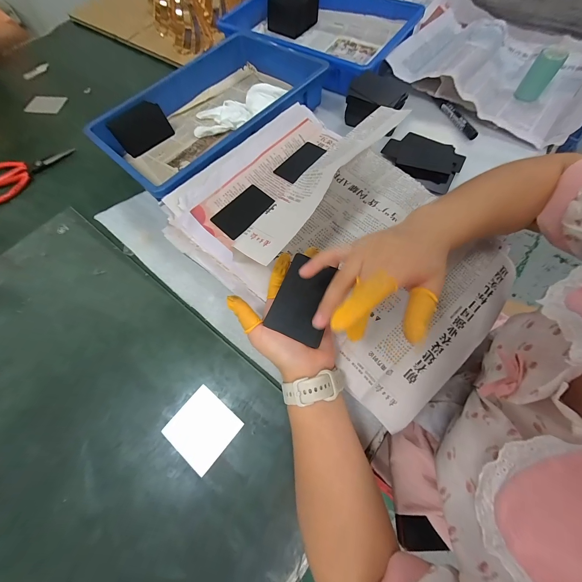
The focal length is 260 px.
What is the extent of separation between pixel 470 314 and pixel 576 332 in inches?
4.81

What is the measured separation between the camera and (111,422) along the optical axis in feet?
1.030

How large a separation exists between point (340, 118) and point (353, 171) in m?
0.188

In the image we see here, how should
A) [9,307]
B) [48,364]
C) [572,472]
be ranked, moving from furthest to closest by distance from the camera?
[9,307] → [48,364] → [572,472]

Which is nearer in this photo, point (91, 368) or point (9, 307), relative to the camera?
point (91, 368)

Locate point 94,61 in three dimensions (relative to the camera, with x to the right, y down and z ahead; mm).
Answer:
(-557, -650, 736)

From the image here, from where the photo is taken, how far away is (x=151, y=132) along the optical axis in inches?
19.29

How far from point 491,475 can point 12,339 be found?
55.1cm

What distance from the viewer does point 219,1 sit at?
59.9 centimetres

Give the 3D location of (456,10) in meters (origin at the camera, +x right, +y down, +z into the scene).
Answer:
(0.359, -0.608, 0.564)

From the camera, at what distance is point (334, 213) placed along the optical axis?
357 mm

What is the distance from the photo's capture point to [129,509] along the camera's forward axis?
0.280 meters

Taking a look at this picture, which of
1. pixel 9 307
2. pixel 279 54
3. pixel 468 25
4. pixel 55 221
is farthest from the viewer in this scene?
pixel 468 25

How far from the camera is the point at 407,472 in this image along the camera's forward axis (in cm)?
35.4

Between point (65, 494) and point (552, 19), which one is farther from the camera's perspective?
point (552, 19)

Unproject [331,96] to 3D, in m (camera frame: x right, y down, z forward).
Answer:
(0.081, -0.387, 0.519)

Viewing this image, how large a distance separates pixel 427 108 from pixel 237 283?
487 mm

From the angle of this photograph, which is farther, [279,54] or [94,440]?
[279,54]

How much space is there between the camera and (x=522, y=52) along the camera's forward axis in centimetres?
51.5

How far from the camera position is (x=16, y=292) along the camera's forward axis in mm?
385

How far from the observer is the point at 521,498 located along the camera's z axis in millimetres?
157

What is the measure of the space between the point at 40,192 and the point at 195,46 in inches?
18.93

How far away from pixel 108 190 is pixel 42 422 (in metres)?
0.367
